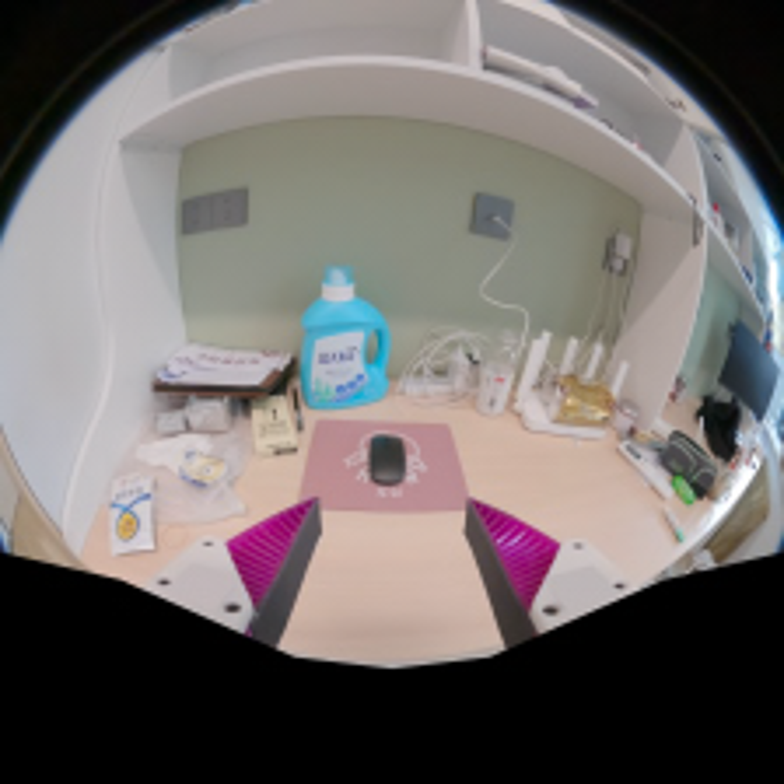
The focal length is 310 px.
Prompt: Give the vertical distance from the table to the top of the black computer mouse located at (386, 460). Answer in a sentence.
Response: The top of the black computer mouse located at (386, 460) is 1.7 centimeters above the table.

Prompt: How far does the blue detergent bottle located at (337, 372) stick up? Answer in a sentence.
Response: The blue detergent bottle located at (337, 372) rises 26.3 centimeters from the table.

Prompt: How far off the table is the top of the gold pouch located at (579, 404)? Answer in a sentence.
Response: The top of the gold pouch located at (579, 404) is 11.9 centimeters above the table.

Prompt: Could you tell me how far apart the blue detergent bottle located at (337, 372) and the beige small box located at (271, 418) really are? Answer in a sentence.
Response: The direct distance between the blue detergent bottle located at (337, 372) and the beige small box located at (271, 418) works out to 15.1 centimeters.

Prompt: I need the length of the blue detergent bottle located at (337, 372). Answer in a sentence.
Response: The longest visible dimension of the blue detergent bottle located at (337, 372) is 26.3 centimeters.

